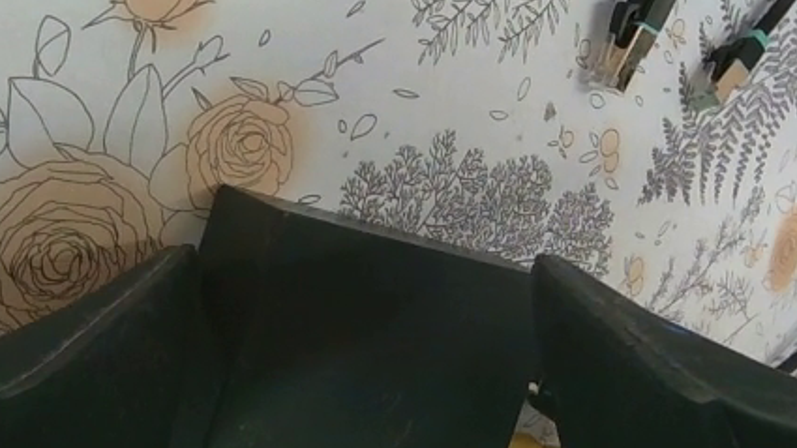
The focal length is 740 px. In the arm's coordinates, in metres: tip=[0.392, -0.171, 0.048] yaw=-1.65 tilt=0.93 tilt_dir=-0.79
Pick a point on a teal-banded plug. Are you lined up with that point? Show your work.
Teal-banded plug: pixel (636, 23)
Spot straight below the gripper: (363, 268)
Error right in the image ≈ 0.116 m
Error up in the image ≈ 0.048 m
Image right, in the arm's axes = (cos(yaw), sin(yaw)) = (cos(-1.65), sin(-1.65)) = (-0.079, -0.997)
Image up, in the arm's axes = (-sin(yaw), cos(yaw)) = (0.997, -0.079)
Move = error right * image right + error up * image up = 0.116 * (-0.079, -0.997) + 0.048 * (0.997, -0.079) = (0.039, -0.119) m
New position = tip + move = (0.392, -0.171) + (0.039, -0.119) = (0.431, -0.290) m
Length of the move = sqrt(0.039^2 + (-0.119)^2) = 0.125 m
Lined up (within 0.02 m)? 0.125 >= 0.02, so no
